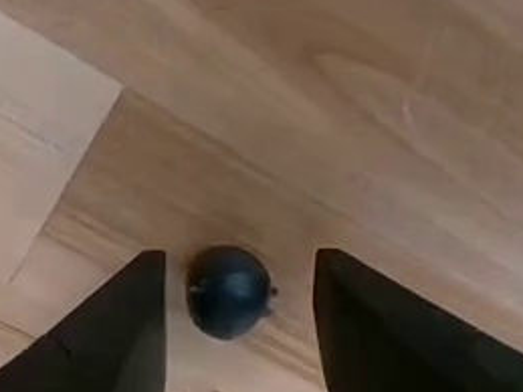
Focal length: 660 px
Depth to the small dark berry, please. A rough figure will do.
11 cm

